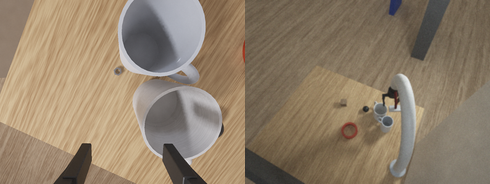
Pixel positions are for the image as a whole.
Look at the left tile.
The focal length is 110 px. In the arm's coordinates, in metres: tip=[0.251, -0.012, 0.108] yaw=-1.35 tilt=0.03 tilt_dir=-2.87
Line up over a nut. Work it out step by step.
Nut: at (115, 71)
Where the gripper would land: (124, 111)
Error right in the image ≈ -0.017 m
Error up in the image ≈ 0.074 m
Image right, in the arm's axes = (cos(yaw), sin(yaw)) = (cos(-1.35), sin(-1.35)) = (0.219, -0.976)
Image up, in the arm's axes = (-sin(yaw), cos(yaw)) = (0.976, 0.219)
Move = error right × image right + error up × image up = -0.017 × (0.219, -0.976) + 0.074 × (0.976, 0.219) = (0.069, 0.033) m
Target = tip + move = (0.251, -0.012) + (0.069, 0.033) = (0.320, 0.021) m
Length of the move = √(0.069² + 0.033²) = 0.076 m
Lined up before the move (within 0.02 m)? 0.076 ≥ 0.02, so no
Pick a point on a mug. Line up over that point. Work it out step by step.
Mug: at (177, 117)
Where the gripper would land: (124, 111)
Error right in the image ≈ 0.090 m
Error up in the image ≈ -0.003 m
Image right, in the arm's axes = (cos(yaw), sin(yaw)) = (cos(-1.35), sin(-1.35)) = (0.219, -0.976)
Image up, in the arm's axes = (-sin(yaw), cos(yaw)) = (0.976, 0.219)
Move = error right × image right + error up × image up = 0.090 × (0.219, -0.976) + (-0.003) × (0.976, 0.219) = (0.017, -0.088) m
Target = tip + move = (0.251, -0.012) + (0.017, -0.088) = (0.268, -0.100) m
Length of the move = √(0.017² + (-0.088)²) = 0.090 m
Lined up before the move (within 0.02 m)? 0.090 ≥ 0.02, so no
